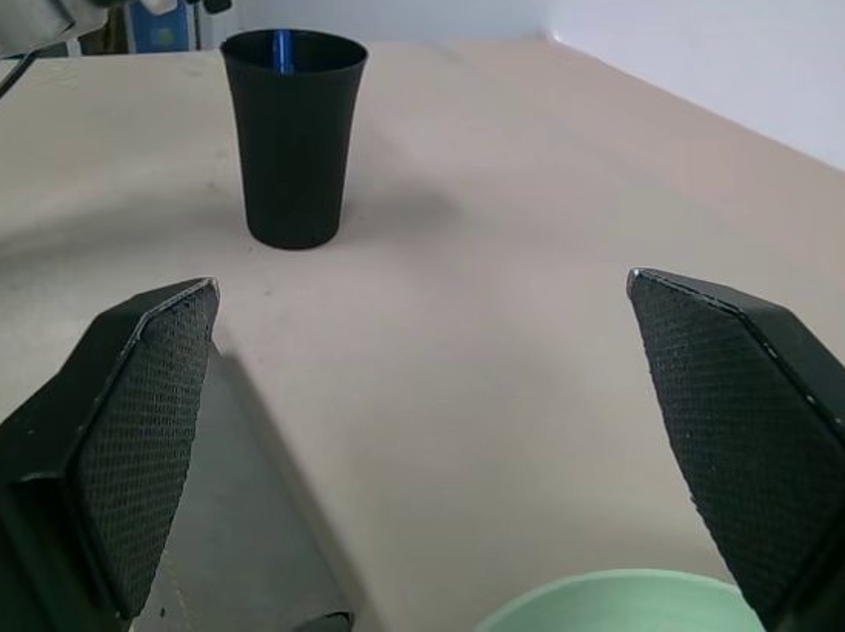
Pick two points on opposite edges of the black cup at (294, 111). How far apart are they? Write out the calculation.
Physical span ~ 12.9 cm
Opposite edges: (294, 31), (294, 248)
Apparent span = 248 - 31 = 217 px
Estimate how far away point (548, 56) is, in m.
0.768
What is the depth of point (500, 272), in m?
0.362
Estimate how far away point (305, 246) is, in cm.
37.1
